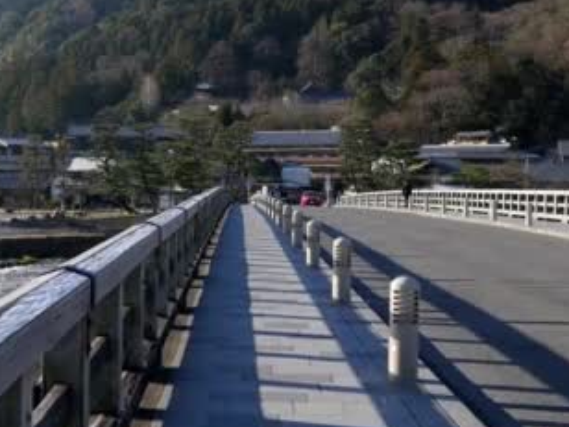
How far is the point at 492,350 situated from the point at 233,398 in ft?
12.9

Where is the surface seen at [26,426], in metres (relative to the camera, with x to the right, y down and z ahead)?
(-0.90, 0.74, 3.92)

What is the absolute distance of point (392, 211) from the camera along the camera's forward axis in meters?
58.6

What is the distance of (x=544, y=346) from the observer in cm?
1149

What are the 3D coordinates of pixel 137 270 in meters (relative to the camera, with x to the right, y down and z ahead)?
(-1.08, 0.42, 8.24)

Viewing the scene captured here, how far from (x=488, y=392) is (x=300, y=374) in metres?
1.54

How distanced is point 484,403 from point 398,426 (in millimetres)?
1540

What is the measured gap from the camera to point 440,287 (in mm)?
17454

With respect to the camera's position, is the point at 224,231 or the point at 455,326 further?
the point at 224,231

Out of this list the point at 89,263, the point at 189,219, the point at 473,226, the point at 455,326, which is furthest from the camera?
the point at 473,226

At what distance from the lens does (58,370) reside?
5.16 metres

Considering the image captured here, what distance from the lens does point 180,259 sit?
14595 millimetres

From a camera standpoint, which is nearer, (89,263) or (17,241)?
(89,263)

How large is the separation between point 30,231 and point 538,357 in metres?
64.8

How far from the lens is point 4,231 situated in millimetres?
72462

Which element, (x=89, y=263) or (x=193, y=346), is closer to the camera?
(x=89, y=263)

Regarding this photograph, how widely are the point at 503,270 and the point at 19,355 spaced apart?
1755 cm

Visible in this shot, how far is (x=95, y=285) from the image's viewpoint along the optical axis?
557 cm

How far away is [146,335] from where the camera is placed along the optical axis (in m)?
9.59

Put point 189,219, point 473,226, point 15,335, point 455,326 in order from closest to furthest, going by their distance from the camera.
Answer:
point 15,335 → point 455,326 → point 189,219 → point 473,226

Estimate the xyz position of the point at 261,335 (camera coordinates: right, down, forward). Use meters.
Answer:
(-0.24, 1.24, 11.42)

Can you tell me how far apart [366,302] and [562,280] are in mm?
4973

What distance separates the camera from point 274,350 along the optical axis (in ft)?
34.3
